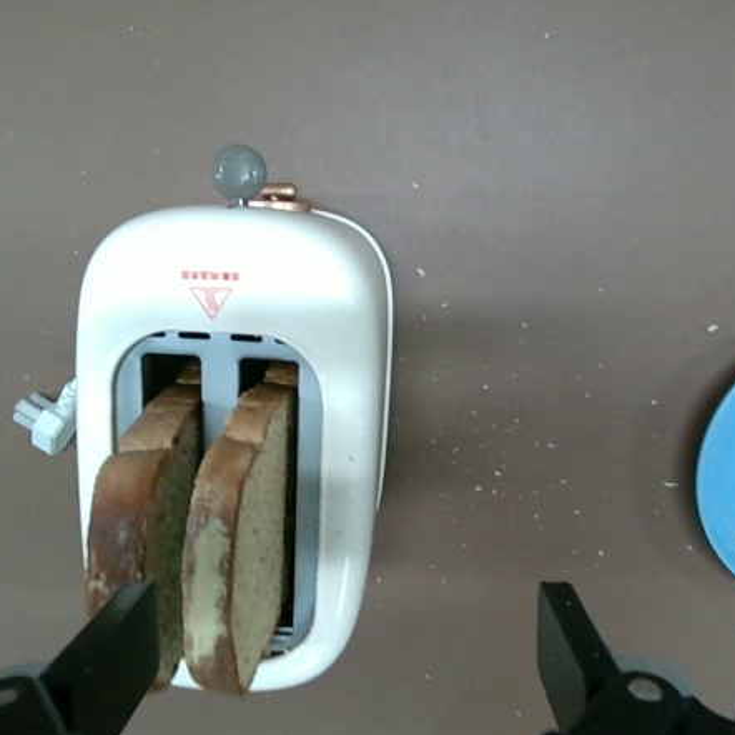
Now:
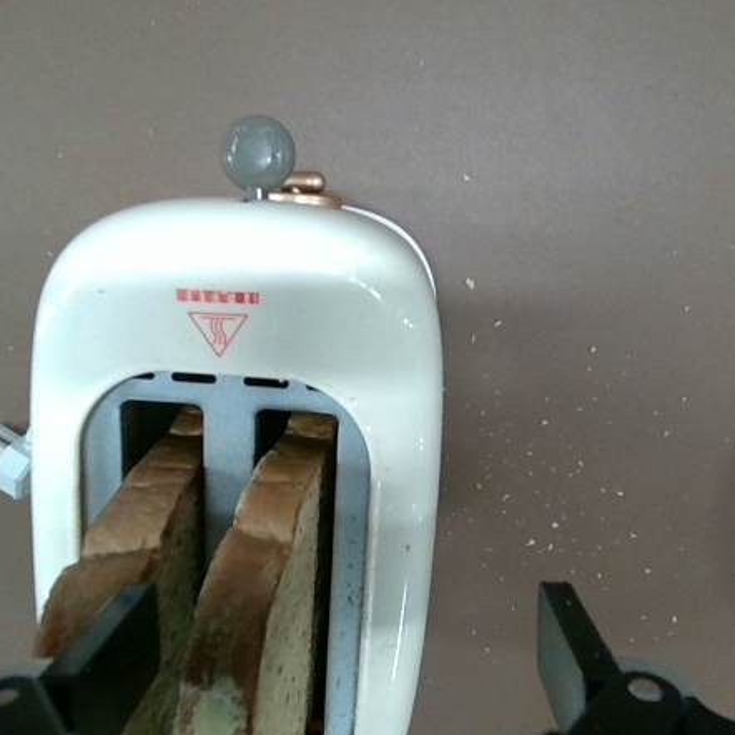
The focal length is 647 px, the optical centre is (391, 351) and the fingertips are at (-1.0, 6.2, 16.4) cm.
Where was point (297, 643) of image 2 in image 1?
[270, 524]
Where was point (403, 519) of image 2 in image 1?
[348, 436]
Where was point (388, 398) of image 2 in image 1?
[337, 349]
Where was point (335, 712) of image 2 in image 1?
[301, 596]
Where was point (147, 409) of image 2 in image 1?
[160, 363]
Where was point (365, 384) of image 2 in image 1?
[319, 339]
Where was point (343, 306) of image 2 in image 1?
[301, 281]
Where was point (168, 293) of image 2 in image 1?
[175, 274]
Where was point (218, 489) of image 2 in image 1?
[212, 418]
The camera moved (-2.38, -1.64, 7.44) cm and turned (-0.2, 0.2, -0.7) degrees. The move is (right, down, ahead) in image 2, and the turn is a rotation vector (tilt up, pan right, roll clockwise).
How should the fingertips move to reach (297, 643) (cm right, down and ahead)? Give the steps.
Match in image 1: (270, 524)
Lens distortion: small
With the camera's turn undone = (270, 524) rotated by (0.2, -0.2, 0.7) degrees = (266, 520)
Shift in y = 520 - 643 = -123 px
Pixels from centre = 520 - 351 = 169 px
Depth = (focal length * move down - pixels from centre * move ahead) / shift = (647 * (-1.64) - 169 * 7.44) / (-123) = (-1061.08 - 1257.36) / (-123) = -2318.44 / (-123) = 18.8 cm
Right of the camera = (x - centre x) * depth / focal length = (297 - 391) * 18.8 / 647 = -2.7 cm
Down from the camera = (y - centre y) * depth / focal length = (643 - 351) * 18.8 / 647 = 8.5 cm
Offset = (right, down, depth) - fingertips = (-2.7, 8.5, 18.8) - (-1.0, 6.2, 16.4) = (-1.7, 2.3, 2.4) cm
Between the fingers? no
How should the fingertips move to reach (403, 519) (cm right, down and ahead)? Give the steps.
Match in image 1: (348, 436)
Lens distortion: small
With the camera's turn undone = (348, 436) rotated by (0.2, -0.2, 0.7) degrees = (345, 433)
Shift in y = 433 - 519 = -86 px
Pixels from centre = 433 - 351 = 82 px
Depth = (focal length * move down - pixels from centre * move ahead) / shift = (647 * (-1.64) - 82 * 7.44) / (-86) = (-1061.08 - 610.08) / (-86) = -1671.16 / (-86) = 19.4 cm
Right of the camera = (x - centre x) * depth / focal length = (403 - 391) * 19.4 / 647 = 0.4 cm
Down from the camera = (y - centre y) * depth / focal length = (519 - 351) * 19.4 / 647 = 5.0 cm
Offset = (right, down, depth) - fingertips = (0.4, 5.0, 19.4) - (-1.0, 6.2, 16.4) = (1.4, -1.2, 3.0) cm
Between the fingers? no
